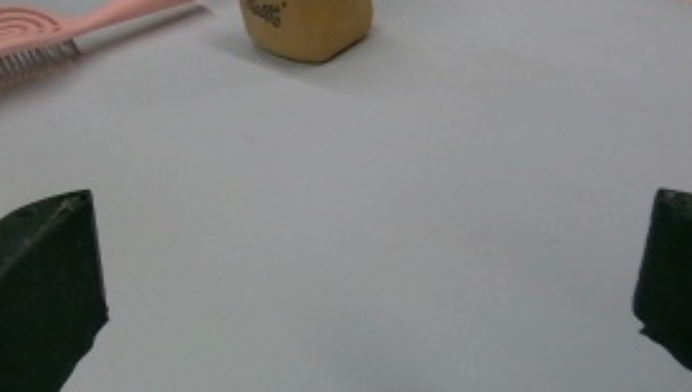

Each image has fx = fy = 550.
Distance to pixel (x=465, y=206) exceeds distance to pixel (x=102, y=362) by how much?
~3.7 cm
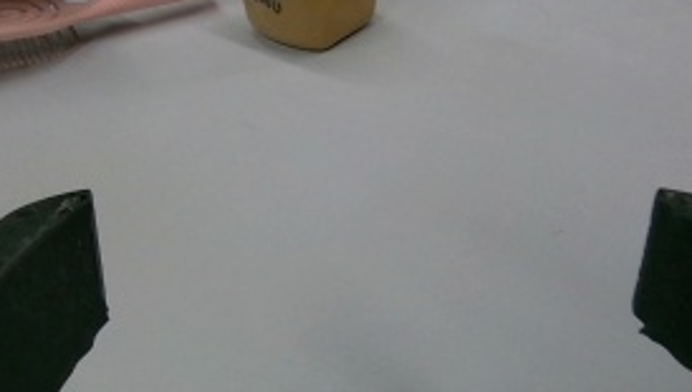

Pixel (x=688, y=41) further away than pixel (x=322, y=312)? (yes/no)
Yes
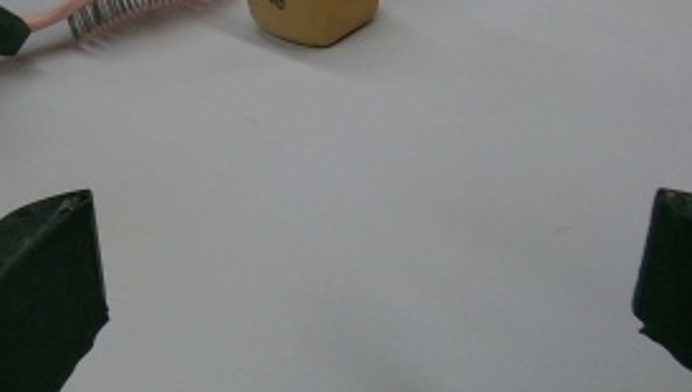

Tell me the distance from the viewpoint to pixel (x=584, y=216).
~20.6 cm
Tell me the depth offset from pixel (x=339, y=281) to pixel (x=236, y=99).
~9.7 cm
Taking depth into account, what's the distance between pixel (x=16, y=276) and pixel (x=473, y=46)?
~27.9 cm
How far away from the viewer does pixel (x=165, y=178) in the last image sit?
~25.0 cm
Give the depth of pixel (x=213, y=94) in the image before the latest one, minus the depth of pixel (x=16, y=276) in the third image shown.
23.6 cm
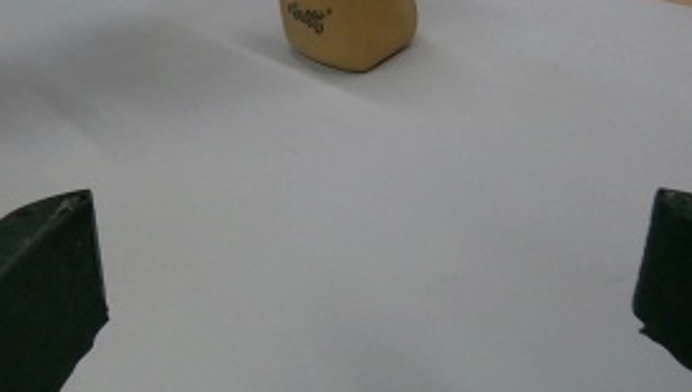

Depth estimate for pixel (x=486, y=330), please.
~19.0 cm
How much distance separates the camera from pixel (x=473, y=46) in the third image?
~30.5 cm
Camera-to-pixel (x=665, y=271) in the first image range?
~8.0 cm
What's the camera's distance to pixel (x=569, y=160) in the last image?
~24.8 cm
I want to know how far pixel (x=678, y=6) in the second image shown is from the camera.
~31.7 cm
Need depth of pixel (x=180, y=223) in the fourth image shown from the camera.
~24.2 cm
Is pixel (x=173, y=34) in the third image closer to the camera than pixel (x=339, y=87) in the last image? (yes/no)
No
